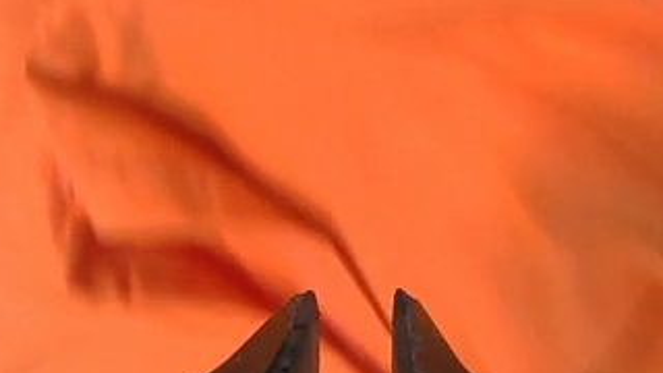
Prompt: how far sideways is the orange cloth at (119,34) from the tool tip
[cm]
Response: 6.5cm to the left

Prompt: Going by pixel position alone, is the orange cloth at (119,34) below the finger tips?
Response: no

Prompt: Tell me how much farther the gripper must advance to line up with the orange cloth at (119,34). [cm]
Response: 9.4cm

